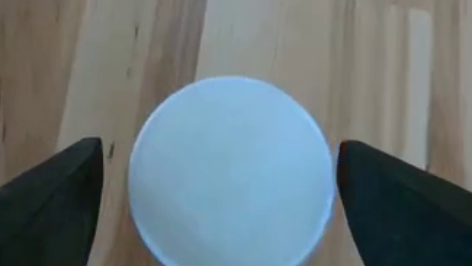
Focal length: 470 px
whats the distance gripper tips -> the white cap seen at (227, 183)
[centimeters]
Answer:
~1.1 centimeters.
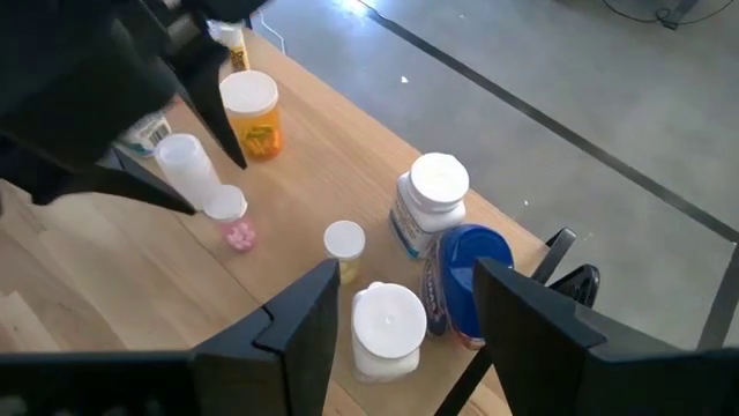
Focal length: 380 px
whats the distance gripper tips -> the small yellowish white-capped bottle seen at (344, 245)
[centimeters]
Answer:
~13.3 centimeters.
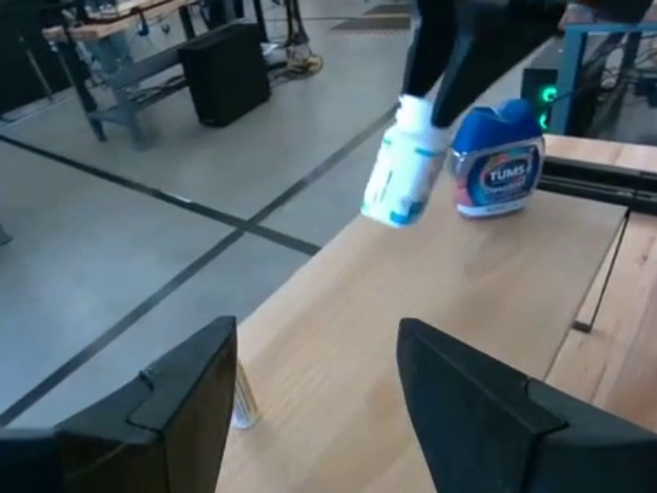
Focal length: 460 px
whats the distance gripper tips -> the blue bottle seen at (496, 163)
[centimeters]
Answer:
~31.4 centimeters.
